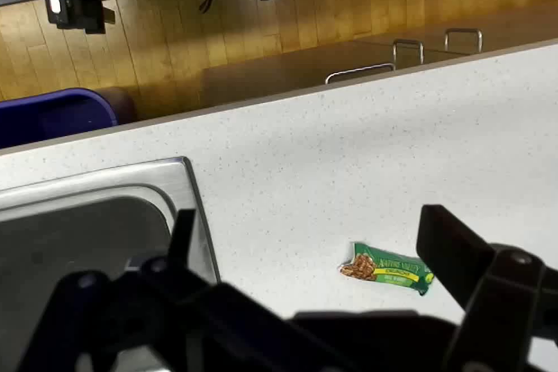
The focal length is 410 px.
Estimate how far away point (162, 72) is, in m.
1.30
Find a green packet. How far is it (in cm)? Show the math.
Pixel: (380, 266)
Opposite edges: (383, 282), (391, 252)
Span in pixels = √((391 - 383)² + (282 - 252)²) = 31 px
Real span ≈ 4.4 cm
Distance = focal length · real span / span in pixels = 410 · 4.4 / 31 = 58.2 cm
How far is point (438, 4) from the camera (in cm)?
130.0
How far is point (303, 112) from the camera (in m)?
0.48
